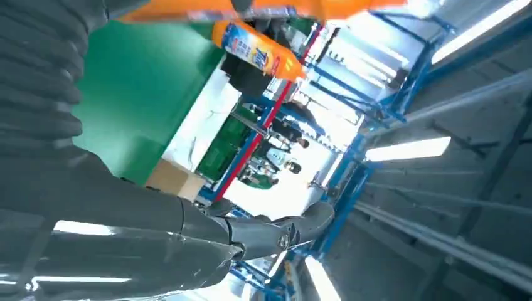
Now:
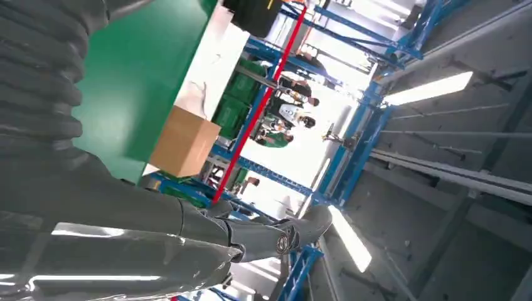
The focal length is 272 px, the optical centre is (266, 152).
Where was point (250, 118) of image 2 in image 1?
[237, 161]
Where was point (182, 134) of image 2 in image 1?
[165, 188]
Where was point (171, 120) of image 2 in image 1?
[156, 172]
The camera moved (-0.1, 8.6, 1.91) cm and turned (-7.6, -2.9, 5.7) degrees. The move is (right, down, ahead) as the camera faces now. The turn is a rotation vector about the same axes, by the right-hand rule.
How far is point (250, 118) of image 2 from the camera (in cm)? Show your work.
Same point in image 1: (237, 161)
Lens distortion: small
With the camera's turn undone = (237, 161) rotated by (7.6, 2.9, -5.7) degrees = (250, 127)
Disparity in y = 127 - 118 = 9 px, too small to triangulate
Depth by eye ≈ 254.7 cm
